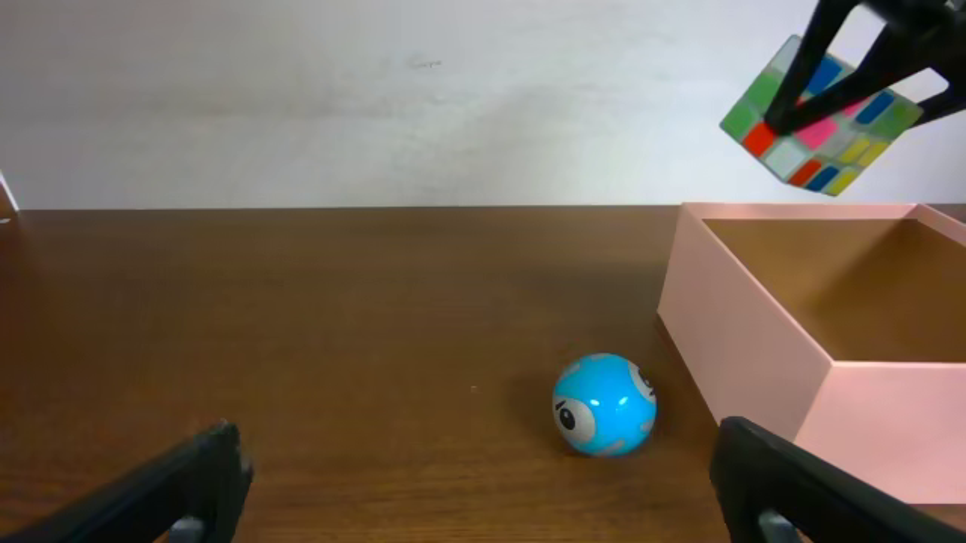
To put the multicoloured puzzle cube seen at 817,157 at the image centre by turning the camera, should the camera turn right or left? right
Which side of the blue ball, right or left in the camera view, faces away from the multicoloured puzzle cube seen at 817,157? left
Trimming the image upward from its lower edge, which of the multicoloured puzzle cube seen at 817,157 or the blue ball is the first to be trimmed off? the blue ball
